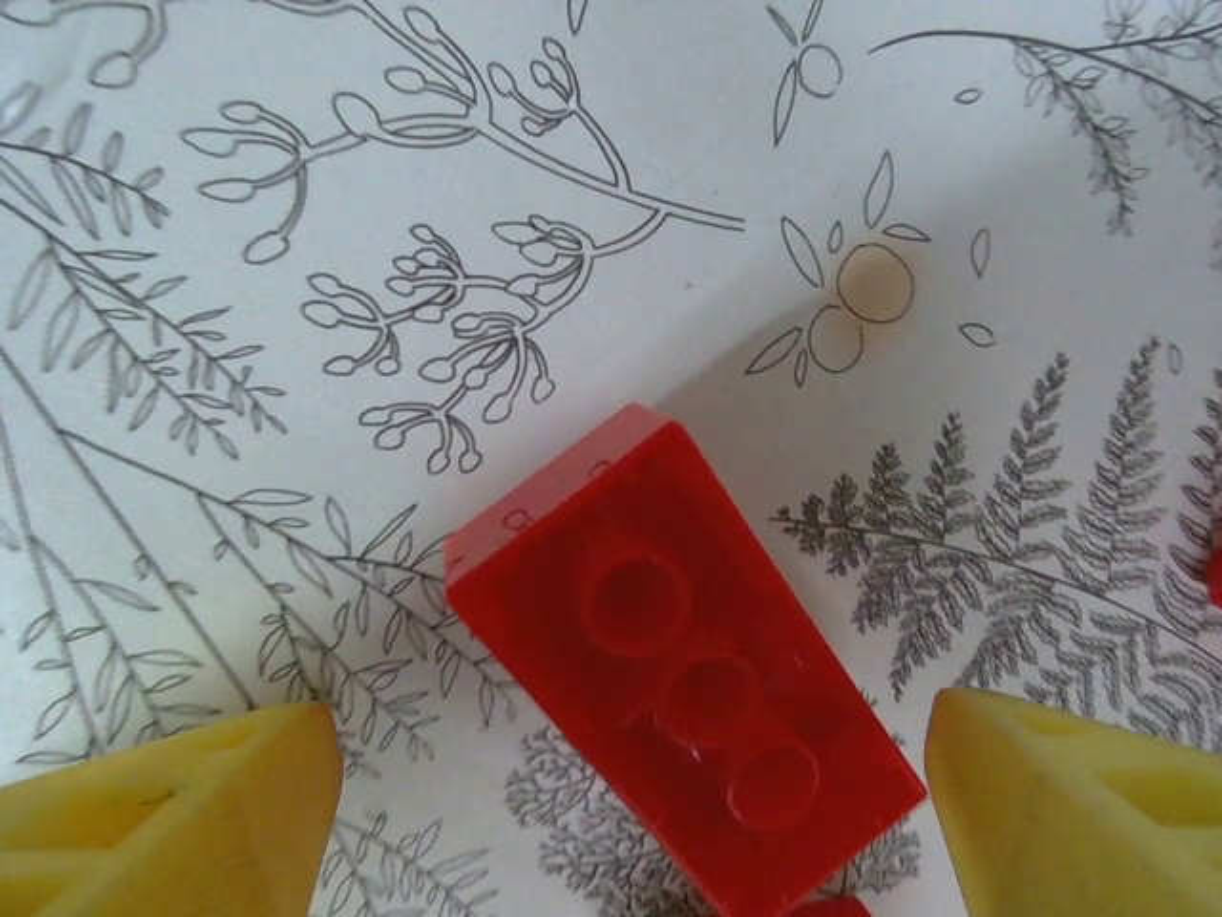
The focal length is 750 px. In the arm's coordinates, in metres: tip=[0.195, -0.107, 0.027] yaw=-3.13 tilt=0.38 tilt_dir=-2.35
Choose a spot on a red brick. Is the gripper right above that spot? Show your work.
Red brick: pixel (688, 669)
Where the gripper would land: (631, 732)
Offset right in the picture: about 0.006 m
Offset up in the picture: about 0.010 m
Picture right, in the arm's axes = (cos(yaw), sin(yaw)) = (cos(-3.13), sin(-3.13)) = (-1.000, -0.012)
Picture up, in the arm's axes = (-sin(yaw), cos(yaw)) = (0.012, -1.000)
Move = offset right * picture right + offset up * picture up = 0.006 * (-1.000, -0.012) + 0.010 * (0.012, -1.000) = (-0.006, -0.010) m
New position = tip + move = (0.195, -0.107) + (-0.006, -0.010) = (0.189, -0.117) m
Distance to move = sqrt((-0.006)^2 + (-0.010)^2) = 0.012 m
Lined up (within 0.02 m)? 0.012 < 0.02, so yes
